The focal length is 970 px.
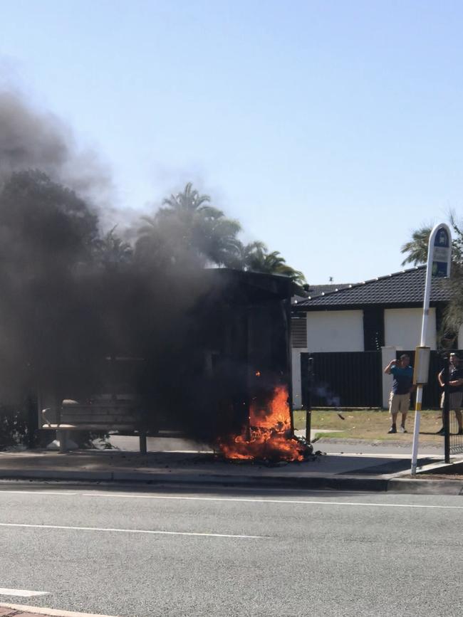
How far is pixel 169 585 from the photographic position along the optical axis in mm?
6586

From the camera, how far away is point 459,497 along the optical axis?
11.1 metres

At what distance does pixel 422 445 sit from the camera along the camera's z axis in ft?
56.0

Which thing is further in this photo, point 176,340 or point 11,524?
point 176,340

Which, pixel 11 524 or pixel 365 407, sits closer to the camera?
pixel 11 524

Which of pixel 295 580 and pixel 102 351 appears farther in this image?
pixel 102 351

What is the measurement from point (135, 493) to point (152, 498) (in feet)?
2.18

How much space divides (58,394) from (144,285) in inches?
93.2

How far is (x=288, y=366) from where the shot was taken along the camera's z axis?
15242mm

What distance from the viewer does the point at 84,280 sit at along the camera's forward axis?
1703 centimetres

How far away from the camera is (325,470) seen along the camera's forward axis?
13305 mm

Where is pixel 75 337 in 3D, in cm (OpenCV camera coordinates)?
(-274, 51, 1695)

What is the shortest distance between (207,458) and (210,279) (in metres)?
2.86

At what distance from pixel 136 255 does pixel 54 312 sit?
1.78 meters

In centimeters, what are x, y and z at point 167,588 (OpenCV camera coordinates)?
(-43, 188, 650)

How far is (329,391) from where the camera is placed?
2859cm

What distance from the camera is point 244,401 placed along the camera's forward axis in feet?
48.7

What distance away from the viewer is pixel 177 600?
6.14 meters

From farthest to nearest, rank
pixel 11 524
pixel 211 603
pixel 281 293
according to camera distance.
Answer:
pixel 281 293
pixel 11 524
pixel 211 603

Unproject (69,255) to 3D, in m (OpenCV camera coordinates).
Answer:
(-2.95, -0.96, 17.61)

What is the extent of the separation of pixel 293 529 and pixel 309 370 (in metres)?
7.42

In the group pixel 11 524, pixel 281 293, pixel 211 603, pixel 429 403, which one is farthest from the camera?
pixel 429 403

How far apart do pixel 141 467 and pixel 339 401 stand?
48.2ft
